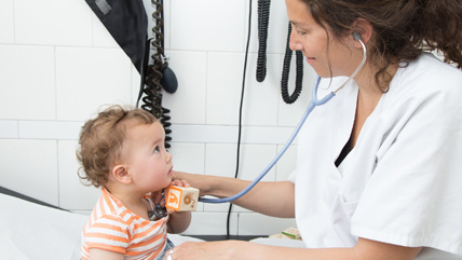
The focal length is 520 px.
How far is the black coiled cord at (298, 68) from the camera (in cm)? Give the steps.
Edges: (290, 23), (286, 103)
Actual size ≈ 28.4 cm
Size in the image = √((290 − 286)² + (103 − 23)²) = 80 px
Depth = focal length × actual size ÷ size in the image = 520 × 28.4 ÷ 80 = 184.6 cm
